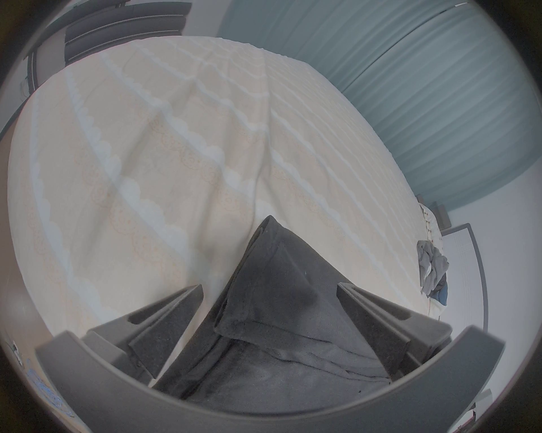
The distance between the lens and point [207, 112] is 14.4 cm.
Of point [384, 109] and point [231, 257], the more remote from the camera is point [384, 109].
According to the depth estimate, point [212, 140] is 13.6 cm from the camera.
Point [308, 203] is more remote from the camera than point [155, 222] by 8.4 cm.
